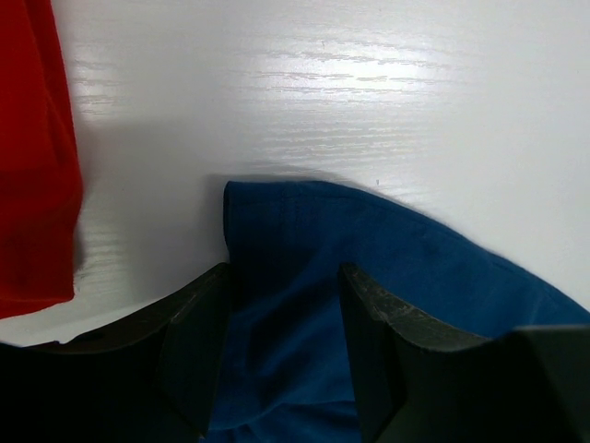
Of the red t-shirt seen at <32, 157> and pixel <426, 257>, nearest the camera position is the red t-shirt seen at <32, 157>.
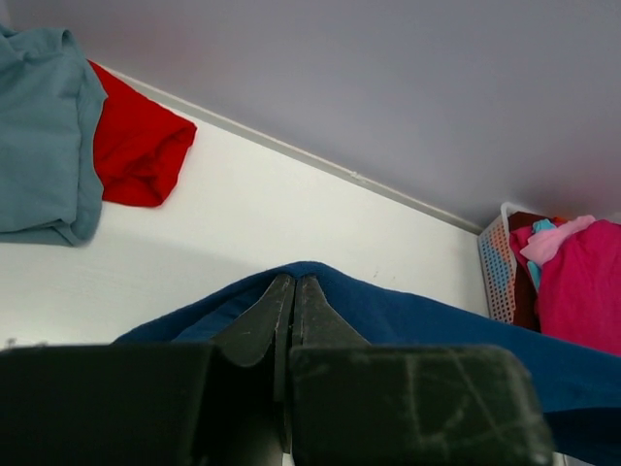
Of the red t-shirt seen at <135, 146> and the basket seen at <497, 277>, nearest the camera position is the red t-shirt.
